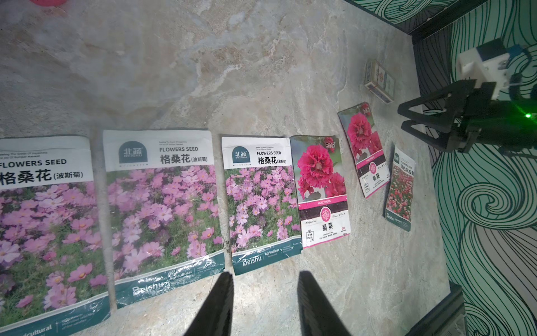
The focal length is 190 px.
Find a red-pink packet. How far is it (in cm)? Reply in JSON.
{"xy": [401, 189], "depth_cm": 45.4}
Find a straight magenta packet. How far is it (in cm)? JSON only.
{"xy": [320, 189], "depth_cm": 32.7}
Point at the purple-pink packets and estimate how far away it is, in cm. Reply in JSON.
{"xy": [162, 215], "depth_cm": 21.5}
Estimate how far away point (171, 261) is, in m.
0.213
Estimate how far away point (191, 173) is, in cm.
23.3
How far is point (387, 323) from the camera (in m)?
0.380
